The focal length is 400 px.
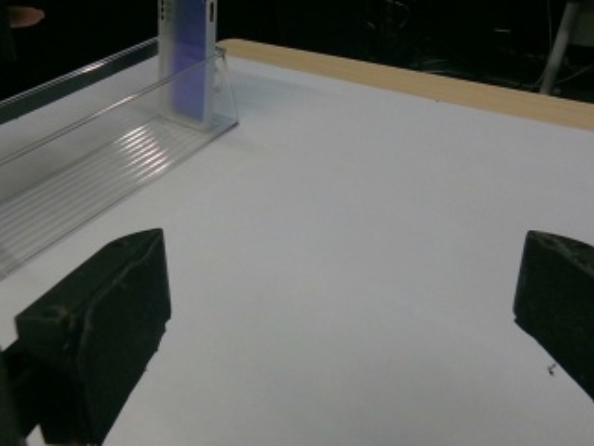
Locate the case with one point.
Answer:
(186, 56)

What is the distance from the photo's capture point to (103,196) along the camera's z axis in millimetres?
337

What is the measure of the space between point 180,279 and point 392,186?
16.6 centimetres

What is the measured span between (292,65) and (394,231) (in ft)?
1.109

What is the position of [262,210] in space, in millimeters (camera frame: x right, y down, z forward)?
(-25, -9, 302)

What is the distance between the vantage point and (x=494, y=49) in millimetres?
1678

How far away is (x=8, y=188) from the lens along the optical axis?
0.360 metres

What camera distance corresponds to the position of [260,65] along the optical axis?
503mm

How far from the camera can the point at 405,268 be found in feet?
0.808

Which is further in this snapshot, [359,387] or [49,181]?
[49,181]

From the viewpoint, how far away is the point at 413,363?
20.2 cm

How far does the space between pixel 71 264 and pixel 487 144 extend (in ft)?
1.086

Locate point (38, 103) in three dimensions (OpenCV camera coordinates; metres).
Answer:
(-0.220, -0.102, 0.344)

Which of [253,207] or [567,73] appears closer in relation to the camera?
[253,207]

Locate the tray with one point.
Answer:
(71, 177)

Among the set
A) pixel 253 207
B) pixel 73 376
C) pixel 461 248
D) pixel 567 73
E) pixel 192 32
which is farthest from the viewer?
pixel 567 73

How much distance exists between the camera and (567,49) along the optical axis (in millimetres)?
1348

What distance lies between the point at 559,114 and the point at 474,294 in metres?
0.262

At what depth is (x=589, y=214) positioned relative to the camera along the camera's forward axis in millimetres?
260
